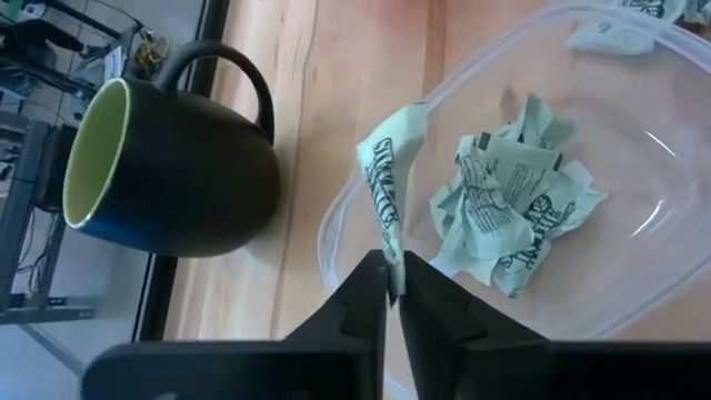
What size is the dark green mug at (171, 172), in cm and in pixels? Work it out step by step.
Actual size ≈ 11.2 cm
Edges: (171, 56), (171, 255)
Size in the image = 255 - 56 = 199 px
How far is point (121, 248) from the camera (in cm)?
232.5
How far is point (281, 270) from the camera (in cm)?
24.1
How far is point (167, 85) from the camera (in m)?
0.194
